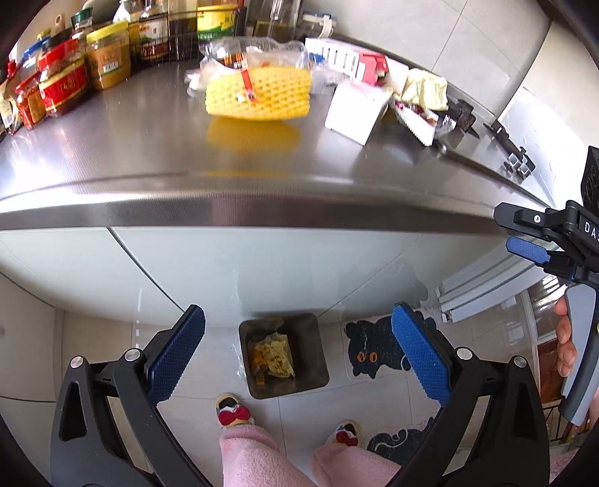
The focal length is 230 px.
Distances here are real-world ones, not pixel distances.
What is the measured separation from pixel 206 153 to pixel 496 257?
3.604 ft

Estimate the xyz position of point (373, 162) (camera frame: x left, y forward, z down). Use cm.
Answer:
(-6.8, 19.6, -7.3)

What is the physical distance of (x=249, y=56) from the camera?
15.6cm

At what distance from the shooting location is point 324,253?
11.42 inches

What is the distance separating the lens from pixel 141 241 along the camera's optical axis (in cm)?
21.6

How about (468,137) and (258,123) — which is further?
(468,137)

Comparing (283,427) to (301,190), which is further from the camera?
(283,427)

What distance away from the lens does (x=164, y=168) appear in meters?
0.141

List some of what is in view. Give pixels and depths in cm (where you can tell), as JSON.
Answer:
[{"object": "steel counter", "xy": [150, 150], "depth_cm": 14.8}, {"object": "white box", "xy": [356, 110], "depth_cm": 18.4}, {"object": "crushed clear bottle", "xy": [259, 48]}, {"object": "crumpled yellow wrapper", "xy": [275, 354], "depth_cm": 65.6}, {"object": "dark square bin", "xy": [316, 352], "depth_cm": 55.2}, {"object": "yellow foam net", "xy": [259, 94]}]

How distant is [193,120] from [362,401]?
1067 mm

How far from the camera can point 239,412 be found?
62.8cm

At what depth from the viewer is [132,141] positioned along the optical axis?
150 millimetres

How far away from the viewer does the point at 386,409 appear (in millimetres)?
776

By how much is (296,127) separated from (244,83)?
6.6 centimetres

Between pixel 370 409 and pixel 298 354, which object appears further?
pixel 370 409

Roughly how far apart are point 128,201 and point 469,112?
1.767 feet

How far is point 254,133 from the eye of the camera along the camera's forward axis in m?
0.180

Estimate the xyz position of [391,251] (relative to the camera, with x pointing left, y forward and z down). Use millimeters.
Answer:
(-133, 315, 14)
